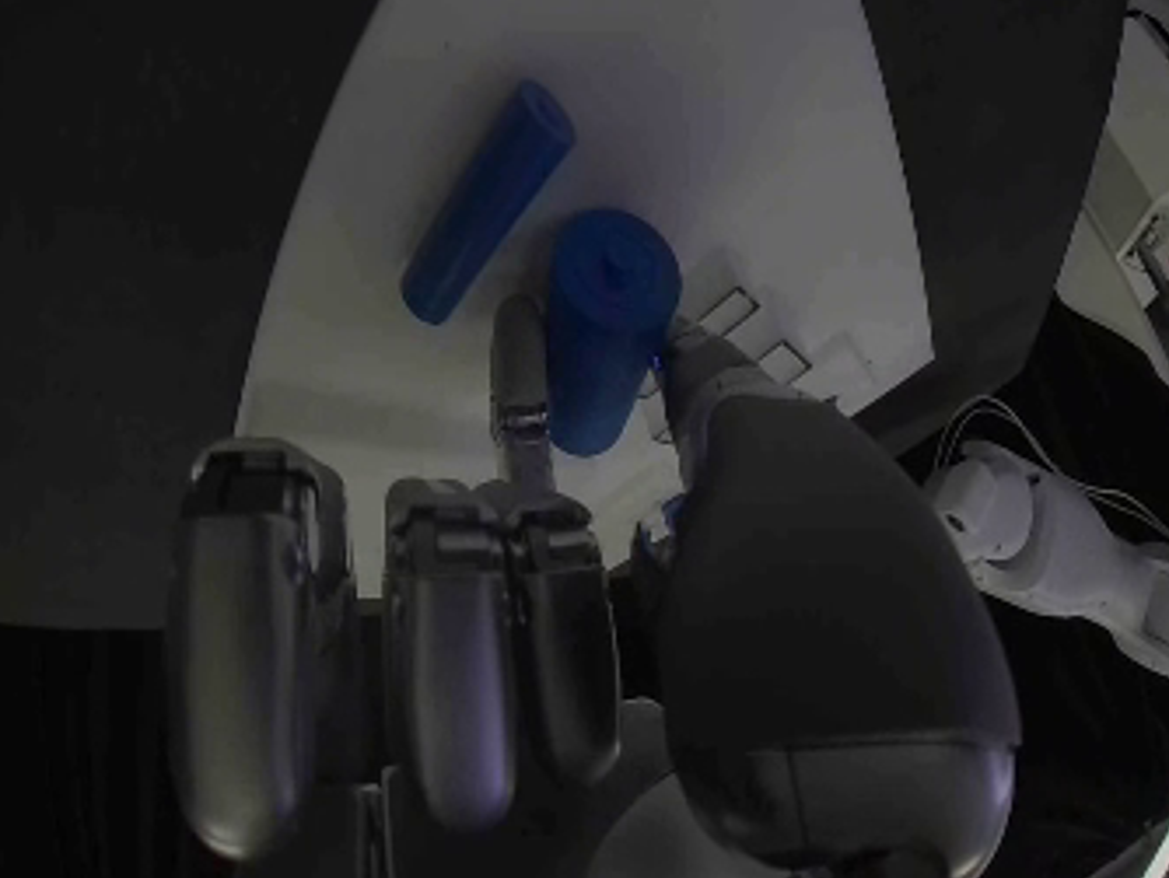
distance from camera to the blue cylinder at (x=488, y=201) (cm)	8.7
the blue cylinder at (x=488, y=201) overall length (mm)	50
